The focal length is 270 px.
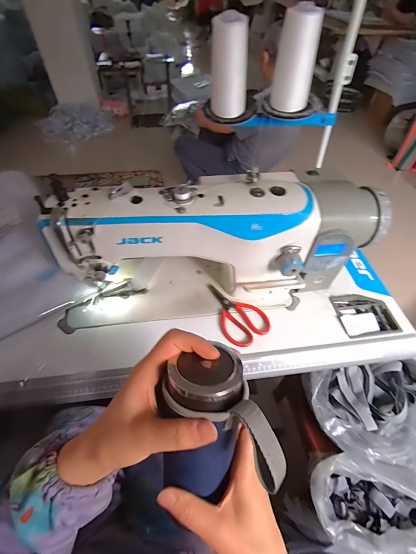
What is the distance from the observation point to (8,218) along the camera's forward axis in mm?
711

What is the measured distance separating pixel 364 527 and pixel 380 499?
69mm

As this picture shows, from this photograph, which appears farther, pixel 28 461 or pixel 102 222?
pixel 102 222

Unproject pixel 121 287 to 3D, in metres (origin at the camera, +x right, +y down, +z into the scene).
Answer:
(-0.184, 0.022, 0.577)

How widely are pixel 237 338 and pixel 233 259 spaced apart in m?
0.154

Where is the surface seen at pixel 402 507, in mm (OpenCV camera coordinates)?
(427, 505, 595)

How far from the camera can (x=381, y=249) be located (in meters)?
2.081

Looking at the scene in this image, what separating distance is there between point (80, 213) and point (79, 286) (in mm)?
214

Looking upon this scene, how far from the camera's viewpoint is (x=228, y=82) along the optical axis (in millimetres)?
561

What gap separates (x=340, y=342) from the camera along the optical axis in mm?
530

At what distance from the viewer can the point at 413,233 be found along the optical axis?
1.891 meters

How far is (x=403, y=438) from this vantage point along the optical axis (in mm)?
591

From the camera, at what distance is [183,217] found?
0.415 meters

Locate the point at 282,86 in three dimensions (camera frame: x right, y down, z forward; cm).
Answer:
(15.6, -40.0, 57.0)

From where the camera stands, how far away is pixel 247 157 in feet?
5.270

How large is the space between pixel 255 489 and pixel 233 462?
0.091 feet

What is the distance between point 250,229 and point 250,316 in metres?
0.205

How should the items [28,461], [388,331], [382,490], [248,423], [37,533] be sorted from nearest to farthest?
[248,423]
[37,533]
[28,461]
[388,331]
[382,490]

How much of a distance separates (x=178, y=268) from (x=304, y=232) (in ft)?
0.949

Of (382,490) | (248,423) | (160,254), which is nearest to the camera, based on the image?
(248,423)

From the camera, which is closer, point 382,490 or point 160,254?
point 160,254

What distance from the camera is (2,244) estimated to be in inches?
24.58
